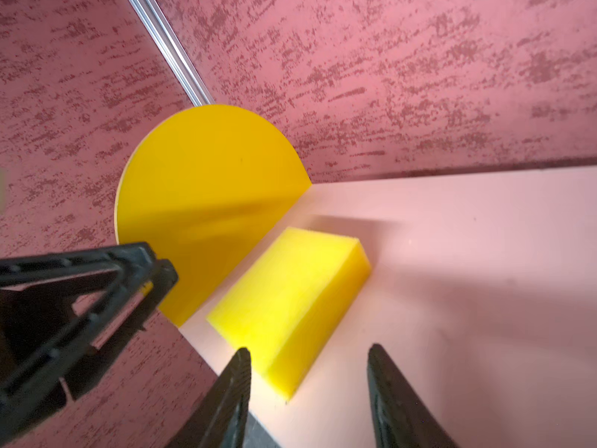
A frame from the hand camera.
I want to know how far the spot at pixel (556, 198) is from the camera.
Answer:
Approx. 13.8 cm.
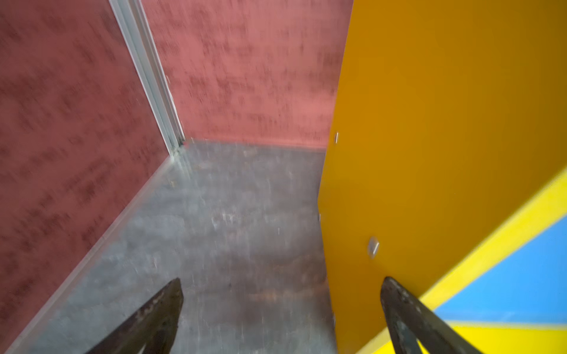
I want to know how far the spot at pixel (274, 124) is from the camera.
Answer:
Approx. 46.7 cm.
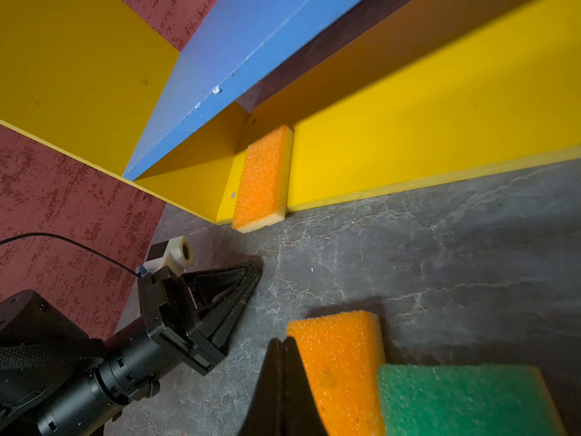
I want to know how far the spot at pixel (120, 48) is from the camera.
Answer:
Approx. 28.8 cm.
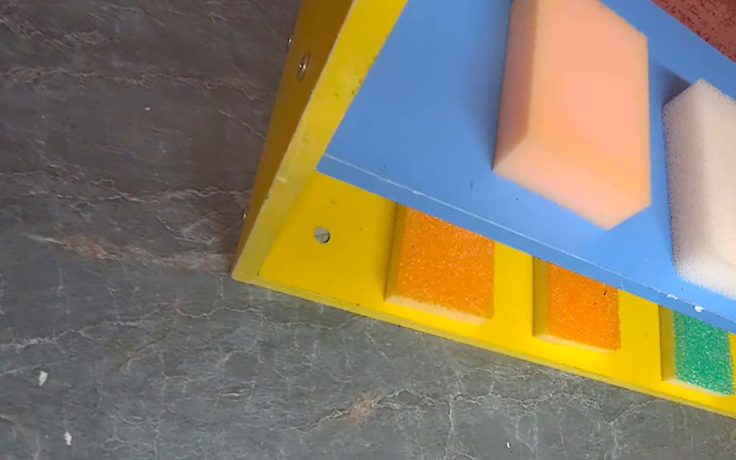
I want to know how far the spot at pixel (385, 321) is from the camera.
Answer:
Approx. 36.1 cm.
